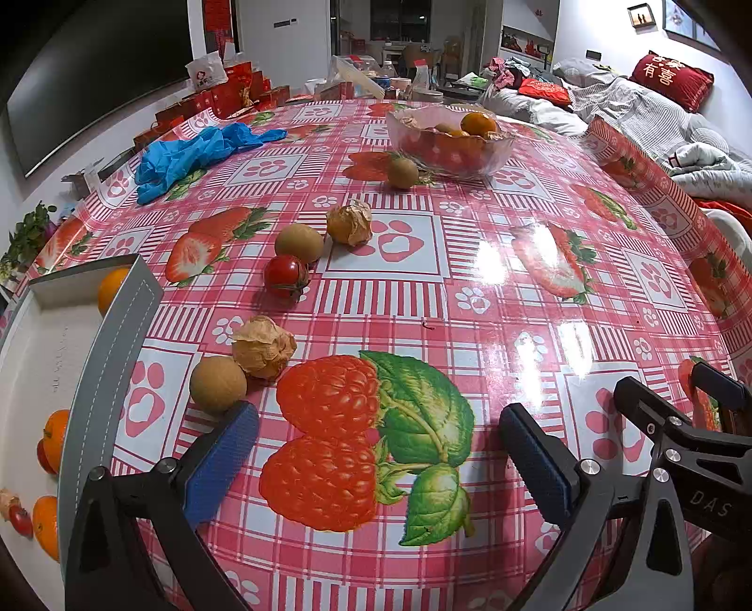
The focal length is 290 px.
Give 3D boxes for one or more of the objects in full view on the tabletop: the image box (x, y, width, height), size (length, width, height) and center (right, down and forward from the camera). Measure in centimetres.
brown round fruit: [189, 356, 58, 59], [2.3, 1.9, 2.5], [-6.3, 3.5, 10.4] cm

